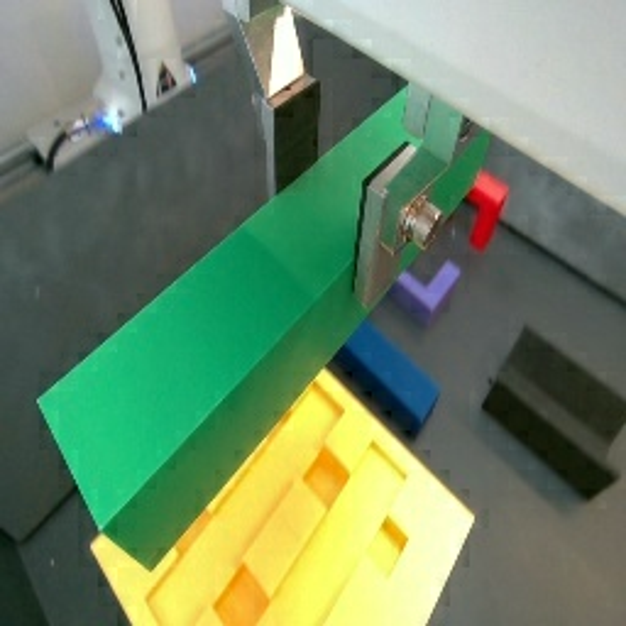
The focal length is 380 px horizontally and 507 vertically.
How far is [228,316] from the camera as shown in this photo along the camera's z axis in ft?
0.430

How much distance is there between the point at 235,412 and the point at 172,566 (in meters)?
0.243

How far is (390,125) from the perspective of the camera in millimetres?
189

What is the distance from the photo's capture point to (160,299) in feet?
0.437

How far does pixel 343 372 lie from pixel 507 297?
24.2 cm

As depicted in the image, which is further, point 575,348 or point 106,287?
point 575,348

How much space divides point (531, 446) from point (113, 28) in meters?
0.624

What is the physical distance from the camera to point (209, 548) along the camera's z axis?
32.2 cm

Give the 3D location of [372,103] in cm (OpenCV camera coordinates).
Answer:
(10.9, -25.8, 61.9)

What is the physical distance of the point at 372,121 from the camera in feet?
0.623

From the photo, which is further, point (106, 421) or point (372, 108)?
point (372, 108)

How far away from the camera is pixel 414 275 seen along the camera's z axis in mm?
527

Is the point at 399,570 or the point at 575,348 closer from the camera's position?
the point at 399,570

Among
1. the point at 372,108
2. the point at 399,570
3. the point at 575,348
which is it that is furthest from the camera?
the point at 372,108

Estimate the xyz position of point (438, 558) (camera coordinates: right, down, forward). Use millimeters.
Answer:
(109, 149, 310)

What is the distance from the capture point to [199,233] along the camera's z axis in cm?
45.8

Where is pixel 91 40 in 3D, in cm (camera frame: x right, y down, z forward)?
(-43.9, -42.4, 77.7)

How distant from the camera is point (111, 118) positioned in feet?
1.829

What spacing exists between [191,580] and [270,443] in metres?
0.108

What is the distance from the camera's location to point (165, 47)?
1.741 feet

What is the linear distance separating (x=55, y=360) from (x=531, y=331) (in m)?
0.512

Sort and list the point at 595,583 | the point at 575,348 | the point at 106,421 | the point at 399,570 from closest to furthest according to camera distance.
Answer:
the point at 106,421 → the point at 399,570 → the point at 595,583 → the point at 575,348

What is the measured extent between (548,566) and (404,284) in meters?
0.261
